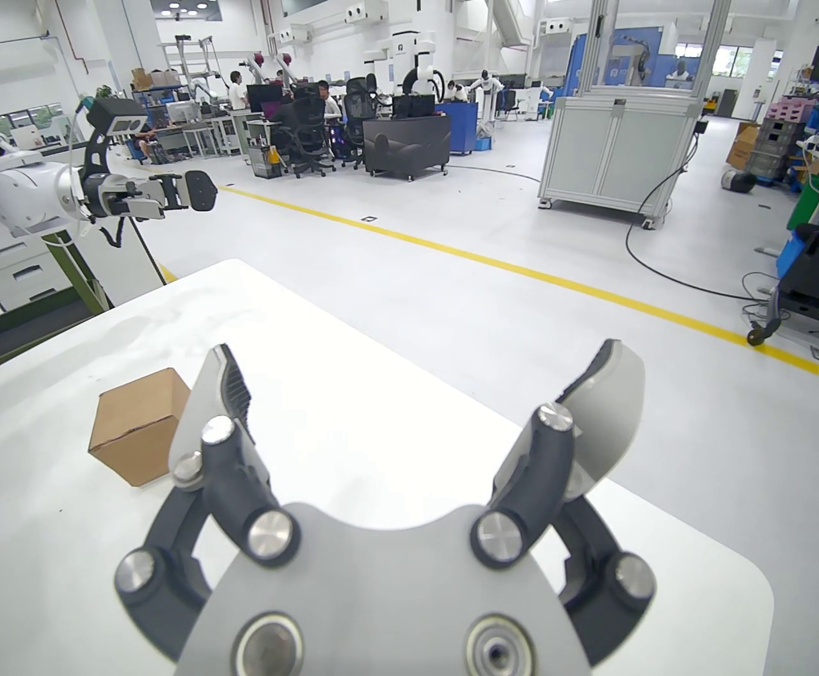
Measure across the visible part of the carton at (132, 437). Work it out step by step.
True size ≈ 11.0 cm
Opposite edges: (121, 476), (150, 374)
Size in the image = √((150 - 121)² + (476 - 374)²) = 106 px
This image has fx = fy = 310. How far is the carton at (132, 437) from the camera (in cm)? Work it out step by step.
Depth = focal length × true size / size in the image = 310 × 11.0 / 106 = 32.2 cm
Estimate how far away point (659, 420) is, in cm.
102.1
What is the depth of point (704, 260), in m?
1.956
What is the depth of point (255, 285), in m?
0.628
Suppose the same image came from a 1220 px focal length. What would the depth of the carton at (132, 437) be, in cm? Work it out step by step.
Depth = focal length × true size / size in the image = 1220 × 11.0 / 106 = 126.6 cm
